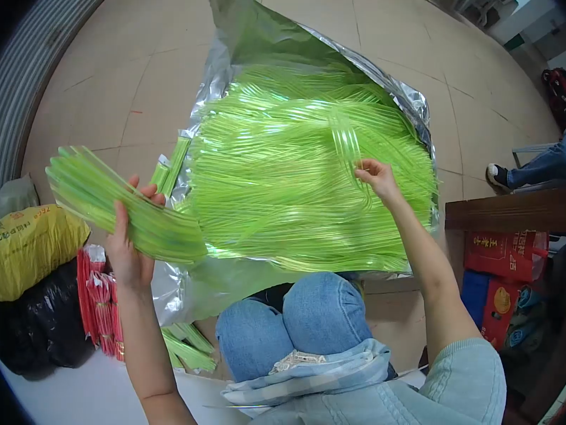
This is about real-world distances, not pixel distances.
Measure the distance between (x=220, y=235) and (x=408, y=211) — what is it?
1.712 feet

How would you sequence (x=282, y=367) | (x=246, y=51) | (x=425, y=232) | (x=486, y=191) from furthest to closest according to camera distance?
(x=486, y=191), (x=246, y=51), (x=425, y=232), (x=282, y=367)

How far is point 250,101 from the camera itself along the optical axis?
628mm

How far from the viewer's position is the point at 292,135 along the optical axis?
0.548 m

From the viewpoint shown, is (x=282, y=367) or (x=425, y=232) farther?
(x=425, y=232)

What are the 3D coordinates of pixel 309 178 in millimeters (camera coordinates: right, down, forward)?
(68, -87, 561)

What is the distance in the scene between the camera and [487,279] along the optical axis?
0.547 m

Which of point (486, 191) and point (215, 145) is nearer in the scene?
point (215, 145)

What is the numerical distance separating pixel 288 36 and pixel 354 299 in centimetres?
78.3

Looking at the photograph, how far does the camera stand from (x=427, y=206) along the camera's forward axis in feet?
1.946

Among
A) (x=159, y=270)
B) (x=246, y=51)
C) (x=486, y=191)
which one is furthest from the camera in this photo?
(x=486, y=191)

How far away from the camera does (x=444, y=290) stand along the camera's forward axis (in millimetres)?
262

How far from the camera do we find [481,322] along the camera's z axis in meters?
0.508

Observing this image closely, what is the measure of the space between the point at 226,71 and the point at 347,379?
0.939m

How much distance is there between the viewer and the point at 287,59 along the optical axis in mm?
665

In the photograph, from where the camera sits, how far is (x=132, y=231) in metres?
0.212

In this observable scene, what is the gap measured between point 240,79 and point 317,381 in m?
0.871

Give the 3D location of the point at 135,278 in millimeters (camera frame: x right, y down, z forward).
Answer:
(-175, 77, 204)

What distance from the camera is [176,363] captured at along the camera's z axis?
2.149 feet

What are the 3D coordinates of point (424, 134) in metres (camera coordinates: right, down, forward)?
(0.480, -0.267, 0.594)

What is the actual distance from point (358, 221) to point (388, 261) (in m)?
0.158

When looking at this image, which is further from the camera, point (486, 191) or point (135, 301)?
point (486, 191)

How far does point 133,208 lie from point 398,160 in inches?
25.77
